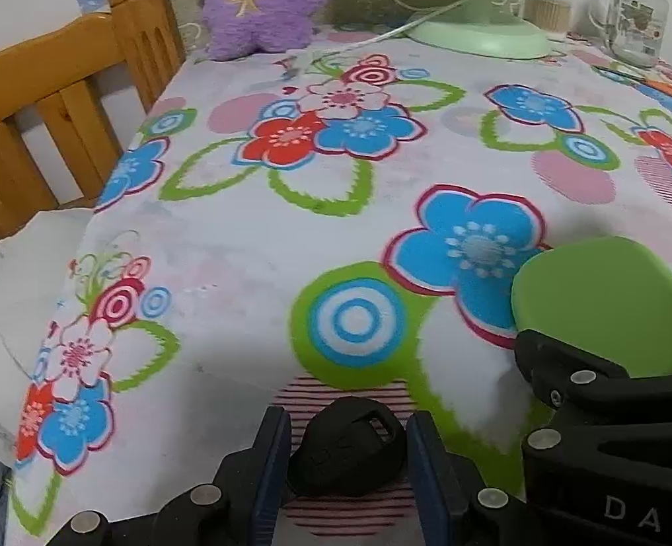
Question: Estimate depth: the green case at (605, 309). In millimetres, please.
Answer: 132 millimetres

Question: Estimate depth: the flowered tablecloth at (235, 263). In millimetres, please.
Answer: 181 millimetres

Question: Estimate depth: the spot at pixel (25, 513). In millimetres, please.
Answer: 105 millimetres

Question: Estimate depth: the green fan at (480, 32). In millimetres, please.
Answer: 355 millimetres

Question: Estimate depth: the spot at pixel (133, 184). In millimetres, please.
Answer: 243 millimetres

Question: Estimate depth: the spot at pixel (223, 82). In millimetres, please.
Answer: 347 millimetres

